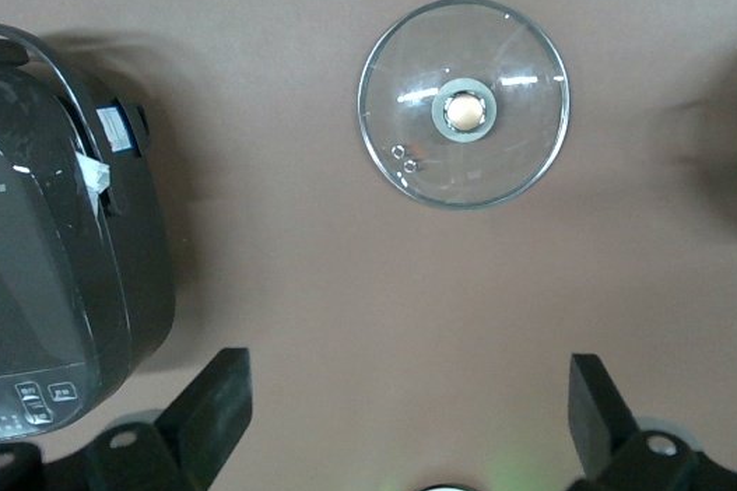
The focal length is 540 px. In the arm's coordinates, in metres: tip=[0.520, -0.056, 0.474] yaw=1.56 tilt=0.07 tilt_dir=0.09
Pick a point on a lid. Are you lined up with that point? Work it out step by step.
Lid: pixel (462, 102)
Going straight down, the gripper lands at: (433, 167)
Error right in the image ≈ 0.033 m
Error up in the image ≈ 0.075 m
Image right, in the arm's axes = (cos(yaw), sin(yaw)) = (cos(1.56), sin(1.56)) = (0.011, 1.000)
Image up, in the arm's axes = (-sin(yaw), cos(yaw)) = (-1.000, 0.011)
Move = error right × image right + error up × image up = 0.033 × (0.011, 1.000) + 0.075 × (-1.000, 0.011) = (-0.075, 0.034) m
New position = tip + move = (0.520, -0.056) + (-0.075, 0.034) = (0.445, -0.022) m
Length of the move = √((-0.075)² + 0.034²) = 0.082 m
Lined up (within 0.02 m)? 0.082 ≥ 0.02, so no
